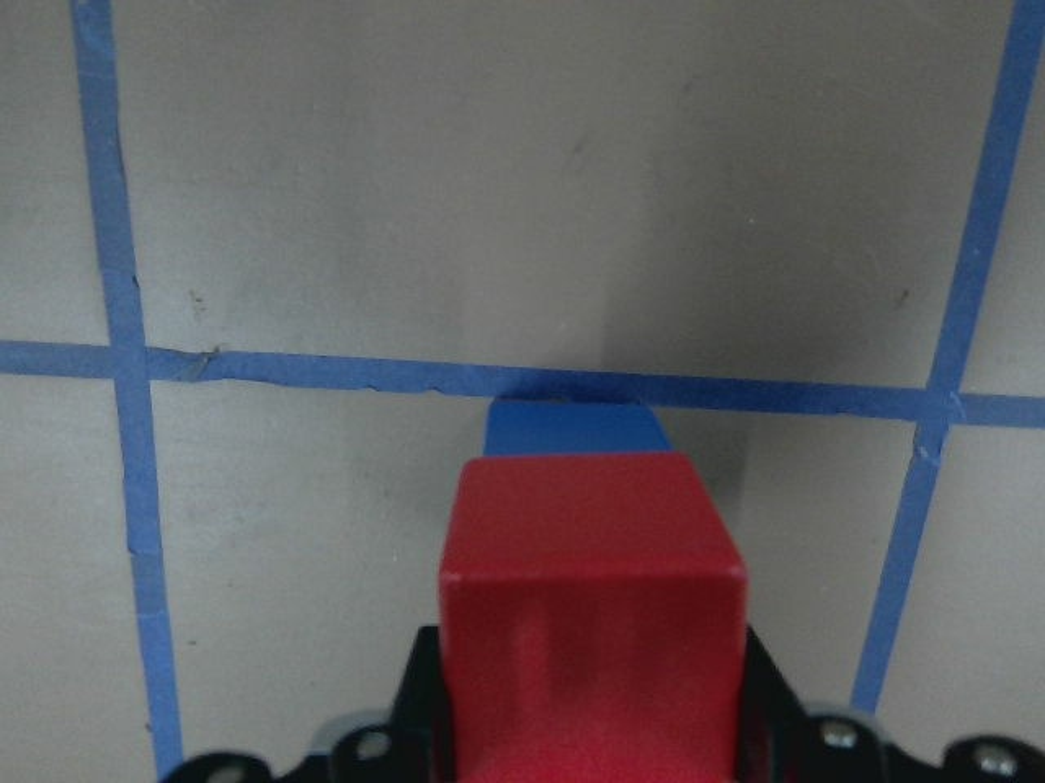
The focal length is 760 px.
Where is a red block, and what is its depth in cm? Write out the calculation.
Position in the image: (593, 579)
Edges: (441, 618), (743, 618)
Apparent span = 743 − 441 = 302 px
Actual span ≈ 5.1 cm
Distance from the camera = focal length × actual span / apparent span = 760 × 5.1 / 302 = 12.8 cm
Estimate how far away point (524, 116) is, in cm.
19.8
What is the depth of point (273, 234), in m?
0.21
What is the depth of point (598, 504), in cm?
14.6
